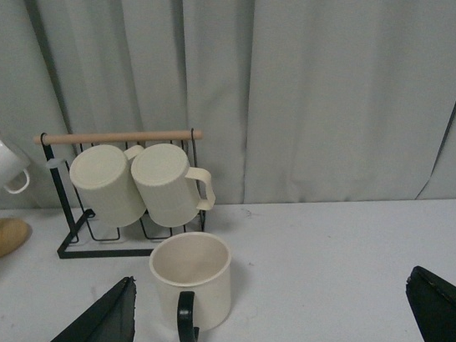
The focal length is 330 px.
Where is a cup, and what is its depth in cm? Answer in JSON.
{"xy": [189, 264], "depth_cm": 44.8}
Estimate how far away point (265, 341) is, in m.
0.382
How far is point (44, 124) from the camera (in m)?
0.531
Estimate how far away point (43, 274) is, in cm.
48.8
